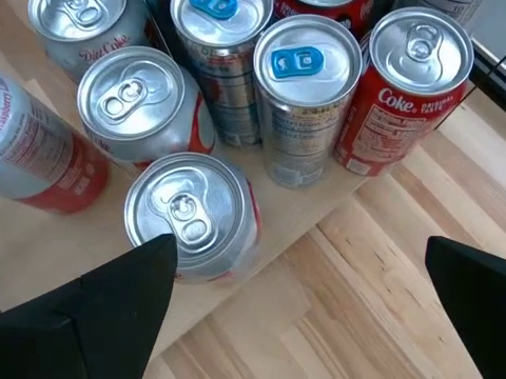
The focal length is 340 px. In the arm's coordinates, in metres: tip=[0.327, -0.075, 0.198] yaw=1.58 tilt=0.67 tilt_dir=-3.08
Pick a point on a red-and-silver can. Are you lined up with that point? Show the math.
Red-and-silver can: pixel (11, 151)
Spot straight below the gripper: (300, 281)
Offset right in the picture ≈ -0.157 m
Offset up in the picture ≈ 0.059 m
Picture right, in the arm's axes = (cos(yaw), sin(yaw)) = (cos(1.58), sin(1.58)) = (-0.009, 1.000)
Picture up, in the arm's axes = (-sin(yaw), cos(yaw)) = (-1.000, -0.009)
Move = offset right · picture right + offset up · picture up = -0.157 · (-0.009, 1.000) + 0.059 · (-1.000, -0.009) = (-0.058, -0.158) m
New position = tip + move = (0.327, -0.075) + (-0.058, -0.158) = (0.269, -0.233) m
Length of the move = √((-0.058)² + (-0.158)²) = 0.168 m
Lined up (within 0.02 m)? 0.168 ≥ 0.02, so no
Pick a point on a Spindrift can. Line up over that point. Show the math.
Spindrift can: pixel (143, 111)
Spot straight below the gripper: (300, 281)
Offset right in the picture ≈ -0.079 m
Offset up in the picture ≈ 0.074 m
Picture right, in the arm's axes = (cos(yaw), sin(yaw)) = (cos(1.58), sin(1.58)) = (-0.009, 1.000)
Picture up, in the arm's axes = (-sin(yaw), cos(yaw)) = (-1.000, -0.009)
Move = offset right · picture right + offset up · picture up = -0.079 · (-0.009, 1.000) + 0.074 · (-1.000, -0.009) = (-0.073, -0.080) m
New position = tip + move = (0.327, -0.075) + (-0.073, -0.080) = (0.254, -0.155) m
Length of the move = √((-0.073)² + (-0.080)²) = 0.108 m
Lined up before the move (within 0.02 m)? 0.108 ≥ 0.02, so no
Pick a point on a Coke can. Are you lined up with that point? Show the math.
Coke can: pixel (191, 201)
Spot straight below the gripper: (300, 281)
Offset right in the picture ≈ -0.052 m
Offset up in the picture ≈ 0.026 m
Picture right, in the arm's axes = (cos(yaw), sin(yaw)) = (cos(1.58), sin(1.58)) = (-0.009, 1.000)
Picture up, in the arm's axes = (-sin(yaw), cos(yaw)) = (-1.000, -0.009)
Move = offset right · picture right + offset up · picture up = -0.052 · (-0.009, 1.000) + 0.026 · (-1.000, -0.009) = (-0.026, -0.052) m
New position = tip + move = (0.327, -0.075) + (-0.026, -0.052) = (0.301, -0.127) m
Length of the move = √((-0.026)² + (-0.052)²) = 0.058 m
Lined up (within 0.02 m)? 0.058 ≥ 0.02, so no
